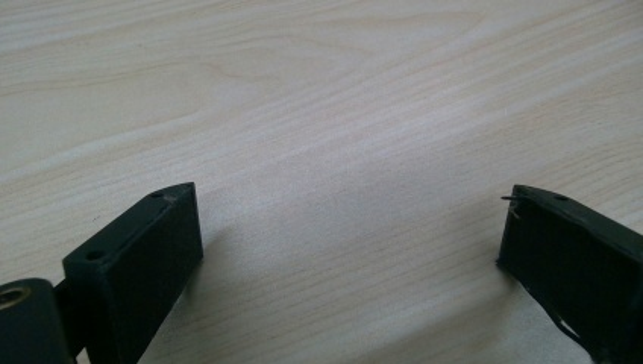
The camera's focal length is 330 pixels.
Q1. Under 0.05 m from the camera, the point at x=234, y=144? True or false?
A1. false

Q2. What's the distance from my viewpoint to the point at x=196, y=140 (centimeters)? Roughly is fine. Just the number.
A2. 12

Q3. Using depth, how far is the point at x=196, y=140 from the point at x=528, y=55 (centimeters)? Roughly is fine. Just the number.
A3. 14

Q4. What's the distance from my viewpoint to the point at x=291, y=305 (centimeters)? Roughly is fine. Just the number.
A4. 10

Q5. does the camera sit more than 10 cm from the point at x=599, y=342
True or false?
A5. false

